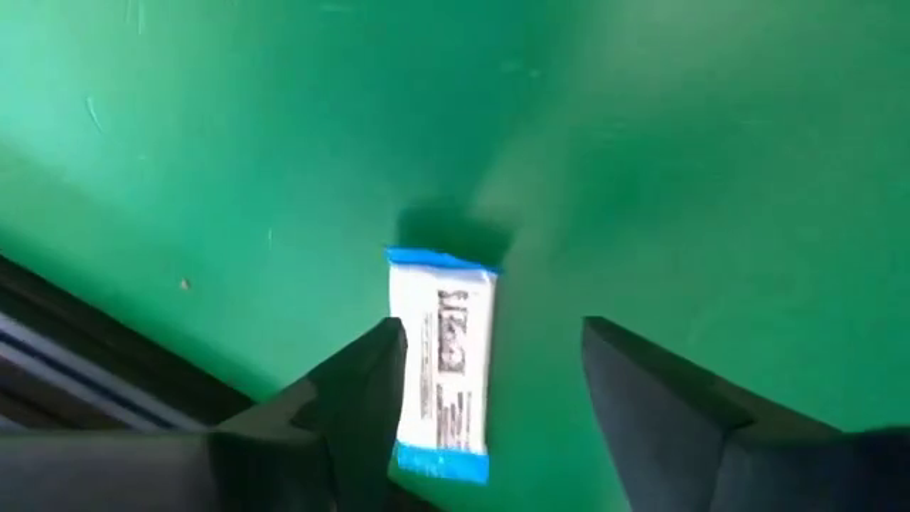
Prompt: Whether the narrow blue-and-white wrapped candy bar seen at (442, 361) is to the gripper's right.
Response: no

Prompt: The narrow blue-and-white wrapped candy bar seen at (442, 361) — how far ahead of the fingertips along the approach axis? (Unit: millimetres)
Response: 26

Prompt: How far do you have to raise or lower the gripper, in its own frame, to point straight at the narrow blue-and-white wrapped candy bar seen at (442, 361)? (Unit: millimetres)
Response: down by 22

